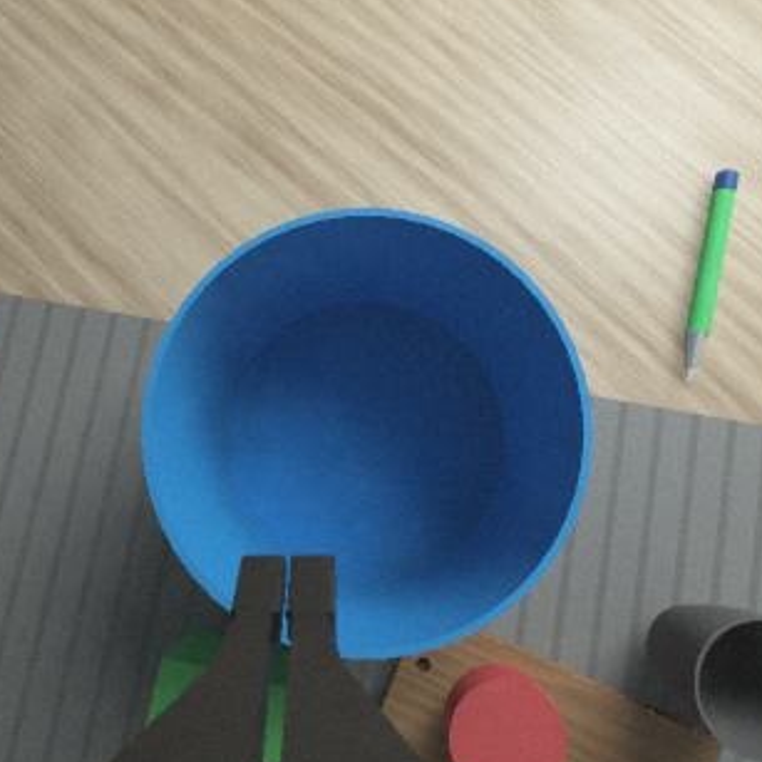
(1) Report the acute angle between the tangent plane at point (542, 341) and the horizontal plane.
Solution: 90 degrees
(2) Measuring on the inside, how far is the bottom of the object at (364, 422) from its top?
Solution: 124 mm
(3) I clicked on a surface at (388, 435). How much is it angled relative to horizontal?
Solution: 0 degrees
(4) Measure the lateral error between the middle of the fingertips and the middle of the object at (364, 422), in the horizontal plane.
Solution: 44 mm
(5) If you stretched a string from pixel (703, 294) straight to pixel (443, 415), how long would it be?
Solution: 160 mm
